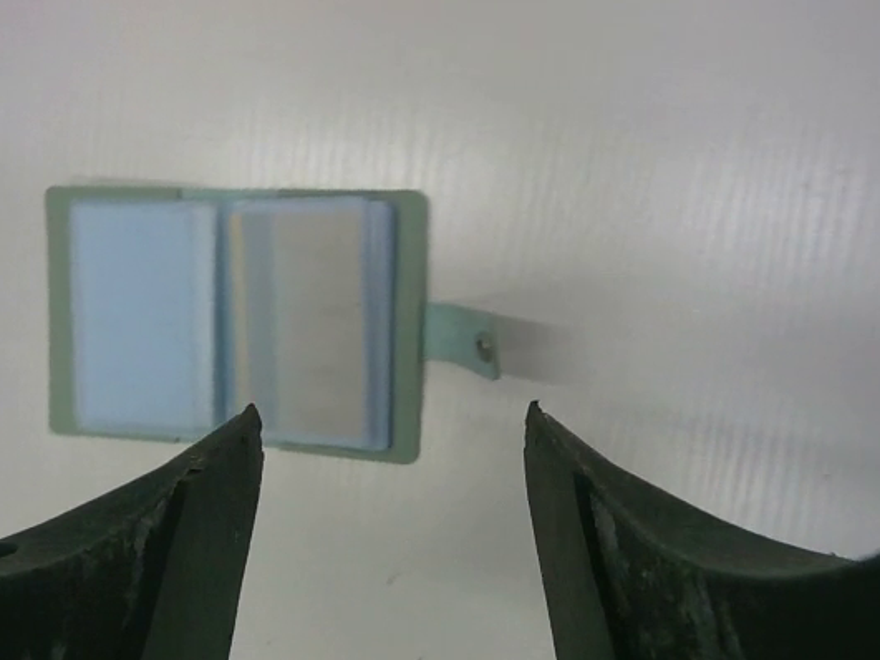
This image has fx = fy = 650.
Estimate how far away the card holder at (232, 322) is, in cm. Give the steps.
Physical size ~ 10.0 cm
Edges: (269, 445), (274, 192)
Apparent size = sqrt((274 - 269)**2 + (445 - 192)**2) = 253 px
Depth = focal length * physical size / apparent size = 650 * 10.0 / 253 = 25.7 cm
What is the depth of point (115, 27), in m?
0.268
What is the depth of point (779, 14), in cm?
20.5
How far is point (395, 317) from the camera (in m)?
0.243
